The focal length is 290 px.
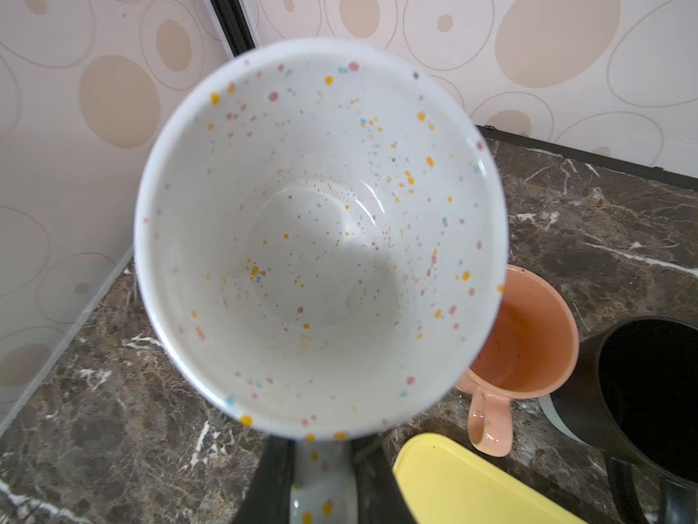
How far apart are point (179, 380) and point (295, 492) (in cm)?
32.5

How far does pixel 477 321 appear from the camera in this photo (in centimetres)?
7.7

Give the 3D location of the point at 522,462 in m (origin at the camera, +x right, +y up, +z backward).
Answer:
(0.149, -0.164, -0.270)

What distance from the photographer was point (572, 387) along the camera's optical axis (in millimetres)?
223

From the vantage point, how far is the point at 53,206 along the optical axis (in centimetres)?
33.2

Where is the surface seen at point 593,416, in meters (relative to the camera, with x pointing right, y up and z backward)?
(0.158, -0.094, -0.206)

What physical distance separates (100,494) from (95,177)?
0.35m

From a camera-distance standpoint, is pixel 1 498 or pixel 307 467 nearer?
pixel 307 467

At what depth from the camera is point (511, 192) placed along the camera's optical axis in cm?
37.1

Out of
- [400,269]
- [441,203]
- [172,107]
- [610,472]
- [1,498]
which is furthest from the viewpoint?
[172,107]

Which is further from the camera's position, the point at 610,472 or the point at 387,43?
the point at 387,43

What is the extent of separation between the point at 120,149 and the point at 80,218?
0.10 m

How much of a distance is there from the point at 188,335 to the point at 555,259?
372 mm

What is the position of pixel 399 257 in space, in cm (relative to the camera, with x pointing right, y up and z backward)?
(2.0, 0.2, -11.9)

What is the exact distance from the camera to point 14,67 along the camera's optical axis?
0.867 ft

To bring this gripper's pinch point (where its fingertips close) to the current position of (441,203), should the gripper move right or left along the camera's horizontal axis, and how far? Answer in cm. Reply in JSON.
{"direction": "right", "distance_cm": 3.8}

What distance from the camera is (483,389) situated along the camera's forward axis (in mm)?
216

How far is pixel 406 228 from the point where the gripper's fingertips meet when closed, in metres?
0.07

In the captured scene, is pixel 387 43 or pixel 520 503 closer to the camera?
pixel 520 503

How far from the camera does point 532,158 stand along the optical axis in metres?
0.39

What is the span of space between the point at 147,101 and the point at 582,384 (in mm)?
561

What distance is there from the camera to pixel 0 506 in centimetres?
28.4

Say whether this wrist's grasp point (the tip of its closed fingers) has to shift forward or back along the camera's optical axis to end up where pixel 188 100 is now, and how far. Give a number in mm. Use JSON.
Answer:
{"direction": "back", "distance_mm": 27}

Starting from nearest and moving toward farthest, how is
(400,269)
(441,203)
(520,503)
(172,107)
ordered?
(441,203)
(400,269)
(520,503)
(172,107)

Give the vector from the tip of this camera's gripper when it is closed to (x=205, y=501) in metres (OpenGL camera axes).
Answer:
(-0.131, -0.168, -0.179)

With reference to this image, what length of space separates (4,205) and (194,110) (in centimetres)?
41.2

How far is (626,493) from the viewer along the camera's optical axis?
0.728ft
